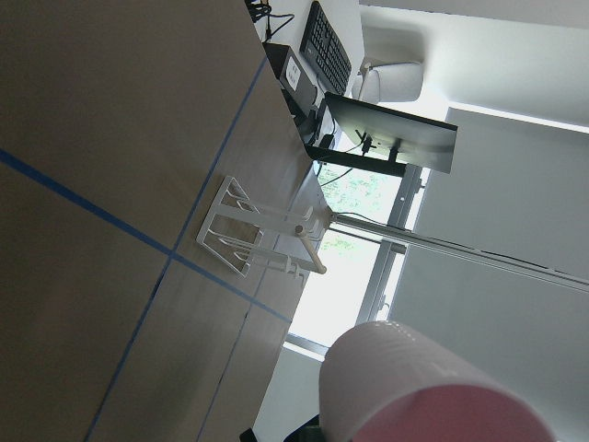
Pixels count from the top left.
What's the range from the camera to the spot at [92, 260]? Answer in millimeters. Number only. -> 525
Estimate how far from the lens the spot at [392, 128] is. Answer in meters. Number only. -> 1.060
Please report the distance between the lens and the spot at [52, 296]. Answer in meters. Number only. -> 0.483
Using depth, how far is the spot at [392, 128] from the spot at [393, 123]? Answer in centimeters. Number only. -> 3.8
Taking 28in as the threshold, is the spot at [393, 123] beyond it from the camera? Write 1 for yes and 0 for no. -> 1
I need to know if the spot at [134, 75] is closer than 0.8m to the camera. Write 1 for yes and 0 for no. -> 1
